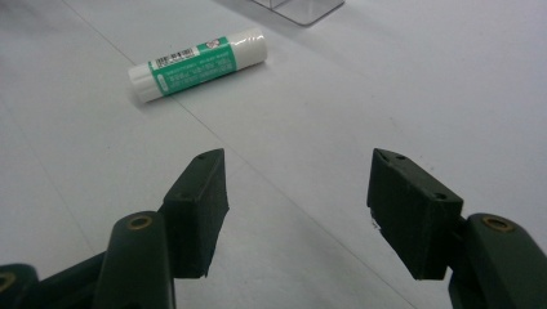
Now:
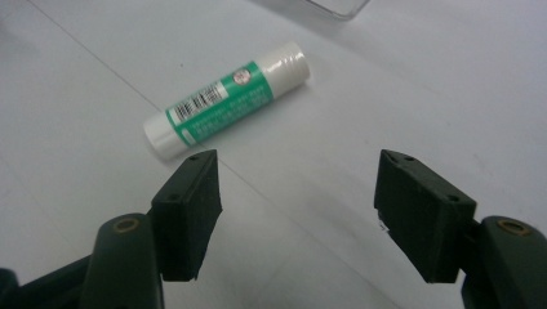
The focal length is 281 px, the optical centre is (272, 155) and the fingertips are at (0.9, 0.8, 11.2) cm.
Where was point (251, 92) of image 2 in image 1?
[218, 55]
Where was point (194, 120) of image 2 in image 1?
[169, 68]
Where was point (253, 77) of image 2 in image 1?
[222, 45]
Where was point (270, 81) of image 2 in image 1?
[235, 52]
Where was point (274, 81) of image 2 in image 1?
[238, 53]
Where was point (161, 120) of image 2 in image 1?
[143, 66]
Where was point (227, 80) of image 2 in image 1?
[201, 45]
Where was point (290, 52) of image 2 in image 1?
[254, 33]
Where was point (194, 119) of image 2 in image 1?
[169, 67]
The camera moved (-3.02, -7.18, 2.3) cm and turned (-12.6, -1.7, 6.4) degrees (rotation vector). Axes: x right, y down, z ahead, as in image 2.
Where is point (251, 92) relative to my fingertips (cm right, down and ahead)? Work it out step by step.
Same point in image 1: (218, 55)
Lens distortion: small
Corrected for the turn = (218, 55) rotated by (12.6, 1.7, -6.4) degrees = (206, -14)
Disparity in y = -14 - 92 = -106 px
Pixels from centre = -14 - 155 = -169 px
Depth = (focal length × move down - pixels from centre × move ahead) / disparity = (281 × (-7.18) - (-169) × 2.3) / (-106) = (-2017.58 - (-388.7)) / (-106) = -1628.88 / (-106) = 15.4 cm
Right of the camera = (x - centre x) × depth / focal length = (251 - 272) × 15.4 / 281 = -1.2 cm
Down from the camera = (y - centre y) × depth / focal length = (92 - 155) × 15.4 / 281 = -3.5 cm
Offset = (right, down, depth) - fingertips = (-1.2, -3.5, 15.4) - (0.9, 0.8, 11.2) = (-2.1, -4.3, 4.2) cm
Would the fingertips close on that exact spot? no
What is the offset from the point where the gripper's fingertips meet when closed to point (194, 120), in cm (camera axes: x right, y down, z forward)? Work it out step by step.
Same point in image 1: (169, 68)
Lens distortion: small
Corrected for the turn = (169, 68) rotated by (12.6, 1.7, -6.4) degrees = (156, 9)
Disparity in y = 9 - 120 = -111 px
Pixels from centre = 9 - 155 = -146 px
Depth = (focal length × move down - pixels from centre × move ahead) / disparity = (281 × (-7.18) - (-146) × 2.3) / (-111) = (-2017.58 - (-335.8)) / (-111) = -1681.78 / (-111) = 15.2 cm
Right of the camera = (x - centre x) × depth / focal length = (194 - 272) × 15.2 / 281 = -4.2 cm
Down from the camera = (y - centre y) × depth / focal length = (120 - 155) × 15.2 / 281 = -1.9 cm
Offset = (right, down, depth) - fingertips = (-4.2, -1.9, 15.2) - (0.9, 0.8, 11.2) = (-5.1, -2.7, 4.0) cm
Would the fingertips close on that exact spot? no
